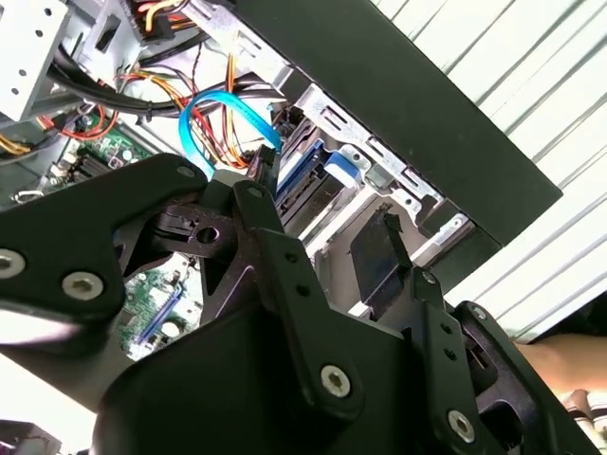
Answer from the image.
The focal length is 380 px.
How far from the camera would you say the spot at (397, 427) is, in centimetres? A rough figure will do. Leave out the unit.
7
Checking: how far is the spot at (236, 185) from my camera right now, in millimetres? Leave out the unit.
114
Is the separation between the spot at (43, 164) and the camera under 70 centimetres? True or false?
true
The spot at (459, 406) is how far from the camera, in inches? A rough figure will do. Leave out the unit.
3
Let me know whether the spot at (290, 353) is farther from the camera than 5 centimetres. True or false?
true
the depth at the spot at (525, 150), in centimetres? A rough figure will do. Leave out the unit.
34
